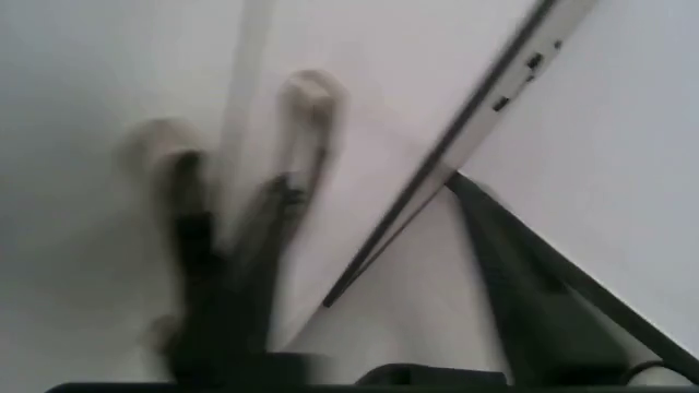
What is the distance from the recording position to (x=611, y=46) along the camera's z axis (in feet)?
2.635

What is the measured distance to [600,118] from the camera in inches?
31.11

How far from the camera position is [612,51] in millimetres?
796
